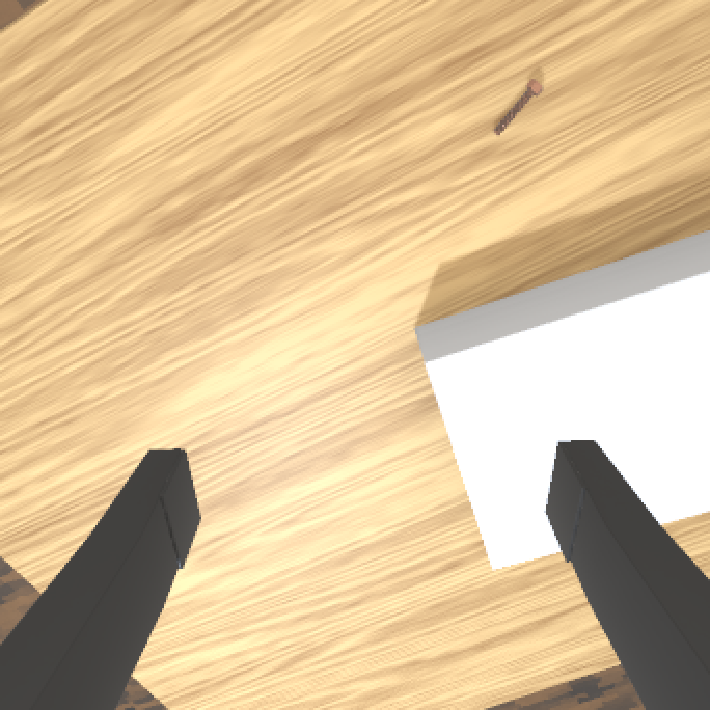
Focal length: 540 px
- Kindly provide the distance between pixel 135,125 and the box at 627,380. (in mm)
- I'd say 379 mm.
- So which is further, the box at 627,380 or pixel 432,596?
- Pixel 432,596 is the more distant one.
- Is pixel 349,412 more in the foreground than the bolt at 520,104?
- No
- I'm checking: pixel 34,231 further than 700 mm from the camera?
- No
